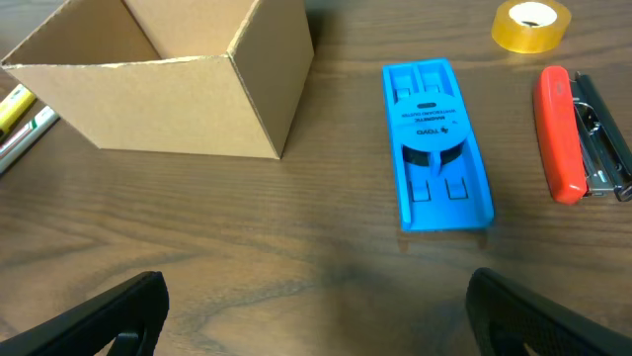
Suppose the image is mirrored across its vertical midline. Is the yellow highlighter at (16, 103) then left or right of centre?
right

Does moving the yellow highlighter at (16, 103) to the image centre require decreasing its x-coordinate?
no

